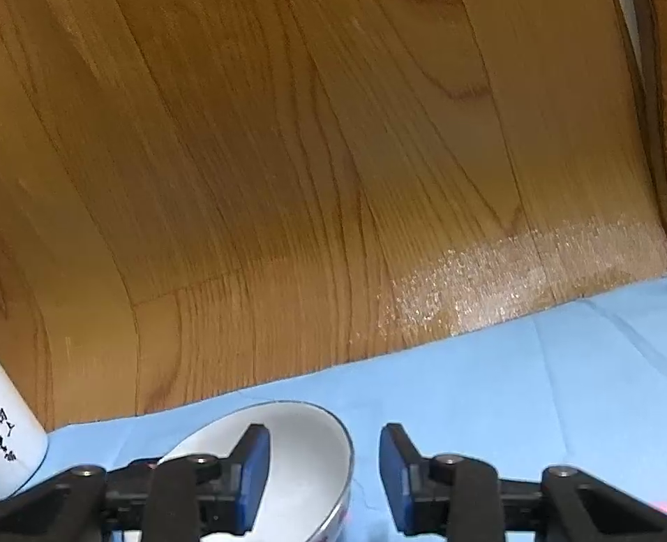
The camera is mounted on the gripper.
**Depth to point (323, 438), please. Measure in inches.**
Looks like 6.9 in.

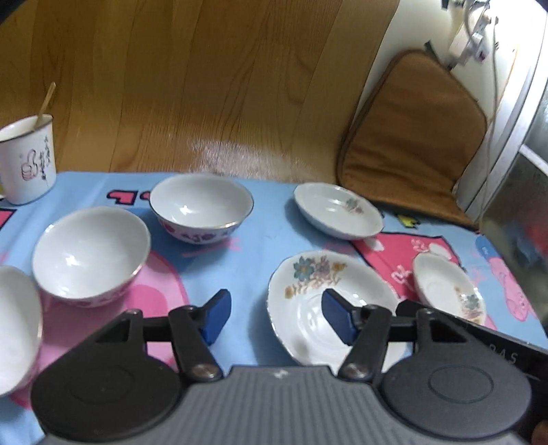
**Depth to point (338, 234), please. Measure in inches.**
Looks like 10.6 in.

